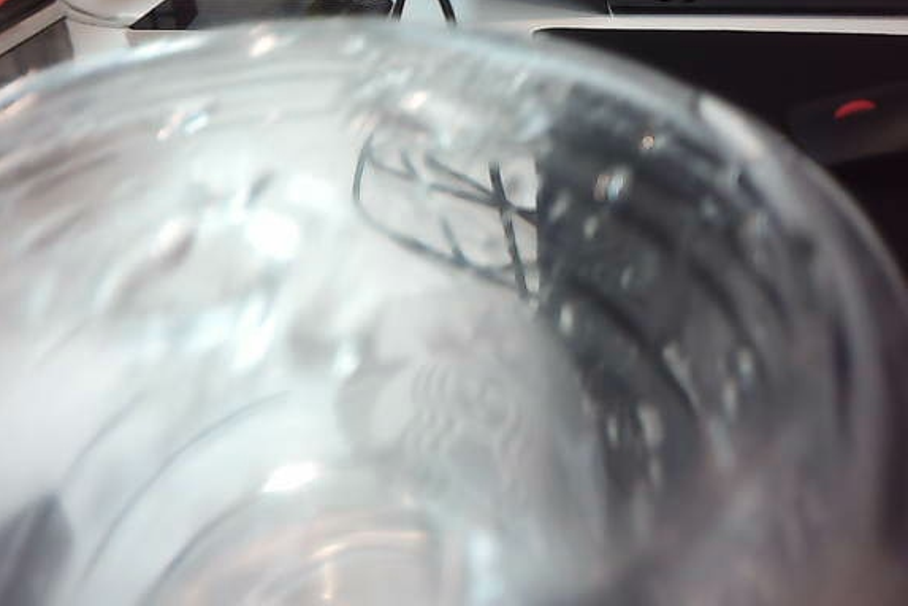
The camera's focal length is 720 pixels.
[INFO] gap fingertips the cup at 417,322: 16 centimetres.
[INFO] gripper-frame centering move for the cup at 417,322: Right by 1 centimetre and down by 8 centimetres.
